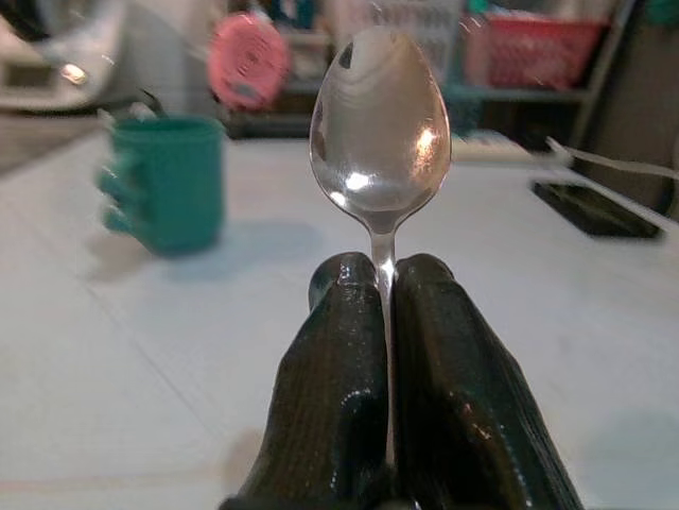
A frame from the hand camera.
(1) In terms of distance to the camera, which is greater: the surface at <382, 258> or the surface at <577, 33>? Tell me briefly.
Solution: The more distant is the surface at <577, 33>.
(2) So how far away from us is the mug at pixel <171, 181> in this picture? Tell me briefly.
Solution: I'd estimate 295 mm.
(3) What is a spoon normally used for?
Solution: Eating or stirring food
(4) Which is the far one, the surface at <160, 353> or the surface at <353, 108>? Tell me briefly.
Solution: The surface at <160, 353>, I'd say.
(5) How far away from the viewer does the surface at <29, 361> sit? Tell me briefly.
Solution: Looks like 228 mm.
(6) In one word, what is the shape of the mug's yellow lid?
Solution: Lidless
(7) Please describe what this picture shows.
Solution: A gripper with two dark fingers holds a shiny metal spoon upright above a white table, with a green mug, a flat black object and some blurred shelves and baskets behind it.
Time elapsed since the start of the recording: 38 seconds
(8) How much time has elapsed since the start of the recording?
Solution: The elapsed time is 38 seconds.
